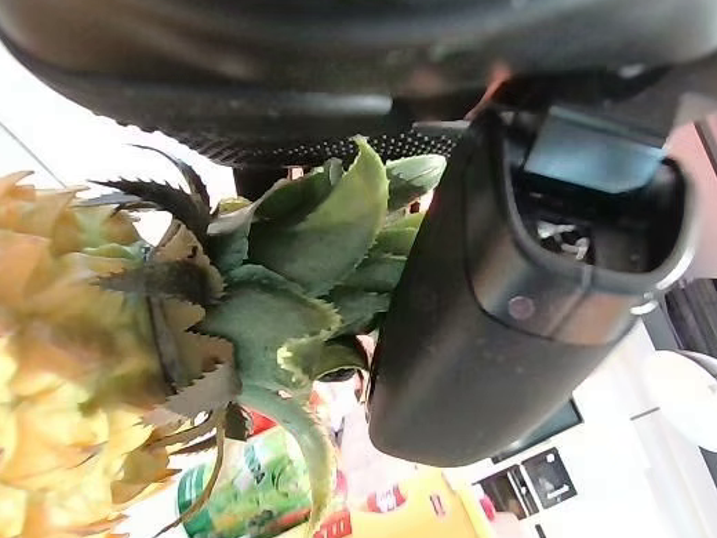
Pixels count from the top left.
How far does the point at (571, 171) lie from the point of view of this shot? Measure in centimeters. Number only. 5.7
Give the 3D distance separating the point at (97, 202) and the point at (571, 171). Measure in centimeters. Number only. 9.3
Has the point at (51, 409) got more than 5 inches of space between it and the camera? No
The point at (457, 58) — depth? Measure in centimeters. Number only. 5.4
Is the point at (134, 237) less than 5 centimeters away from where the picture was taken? No
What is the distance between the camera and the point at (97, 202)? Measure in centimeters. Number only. 9.2
